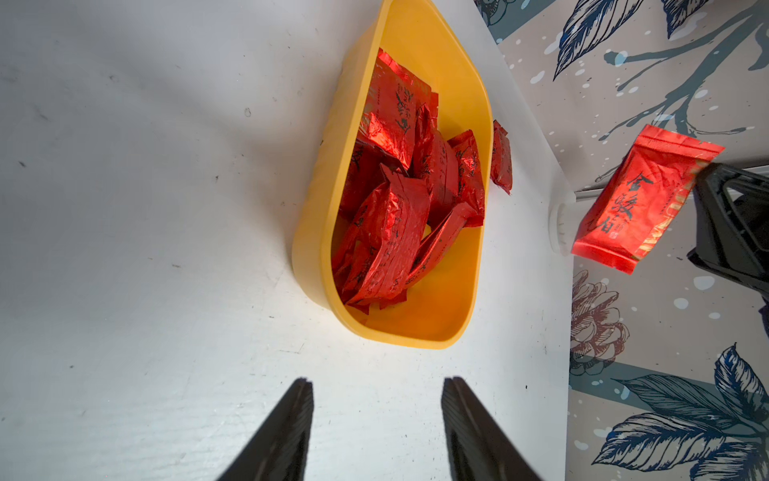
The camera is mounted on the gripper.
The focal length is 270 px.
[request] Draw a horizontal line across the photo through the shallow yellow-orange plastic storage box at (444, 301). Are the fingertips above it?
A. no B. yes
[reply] A
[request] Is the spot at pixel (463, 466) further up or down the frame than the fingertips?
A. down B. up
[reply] A
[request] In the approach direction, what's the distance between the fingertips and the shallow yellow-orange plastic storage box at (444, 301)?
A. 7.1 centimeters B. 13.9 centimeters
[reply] B
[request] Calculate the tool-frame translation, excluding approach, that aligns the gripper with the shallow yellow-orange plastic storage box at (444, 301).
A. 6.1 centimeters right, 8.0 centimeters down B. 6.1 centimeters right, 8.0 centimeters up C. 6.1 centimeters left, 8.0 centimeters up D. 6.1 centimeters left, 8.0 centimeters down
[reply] A
